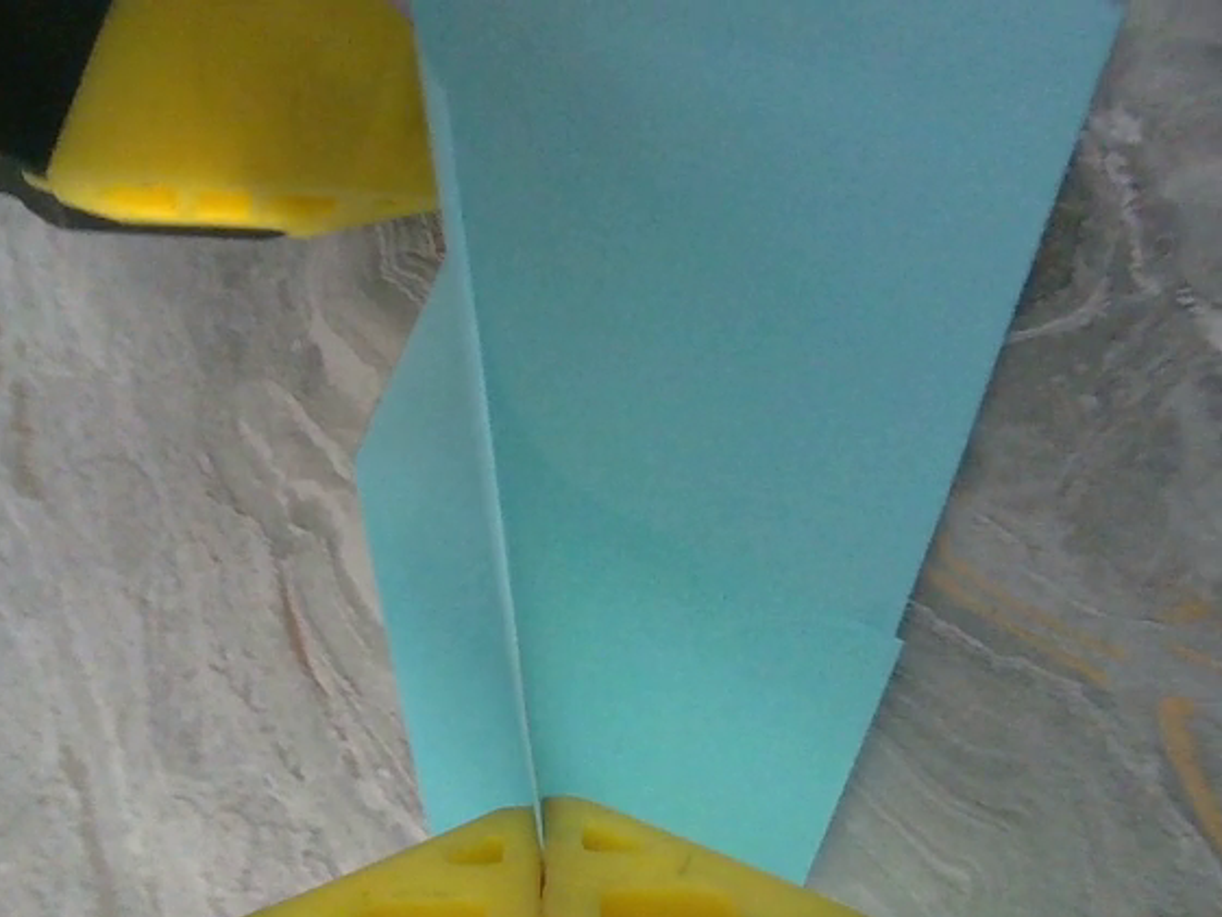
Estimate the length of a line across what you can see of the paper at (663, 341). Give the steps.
True span ≈ 8.3 cm
Opposite edges: (446, 268), (964, 444)
Span in the image = √((964 − 446)² + (444 − 268)²) = 547 px
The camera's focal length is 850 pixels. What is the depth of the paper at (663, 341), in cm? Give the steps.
Depth = focal length × true span / span in the image = 850 × 8.3 / 547 = 12.9 cm
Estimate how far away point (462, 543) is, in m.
0.140
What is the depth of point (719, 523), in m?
0.121
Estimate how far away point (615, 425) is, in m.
0.127
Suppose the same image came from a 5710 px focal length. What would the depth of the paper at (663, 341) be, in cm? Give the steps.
Depth = focal length × true span / span in the image = 5710 × 8.3 / 547 = 86.6 cm
